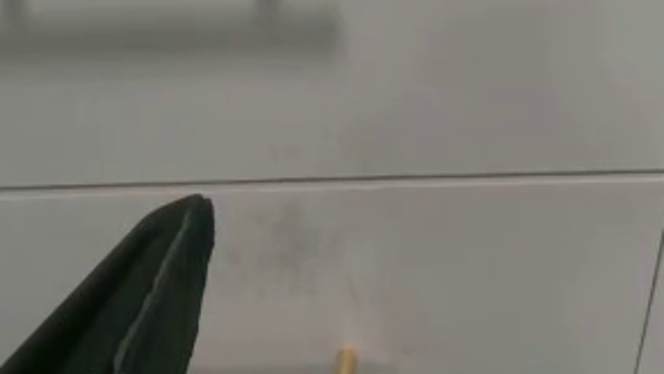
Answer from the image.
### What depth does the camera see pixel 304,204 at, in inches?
14 in

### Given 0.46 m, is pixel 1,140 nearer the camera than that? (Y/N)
Y

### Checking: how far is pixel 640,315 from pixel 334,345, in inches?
7 in

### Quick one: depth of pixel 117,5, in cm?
31 cm

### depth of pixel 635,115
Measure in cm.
32 cm

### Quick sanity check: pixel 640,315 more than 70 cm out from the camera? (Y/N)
N

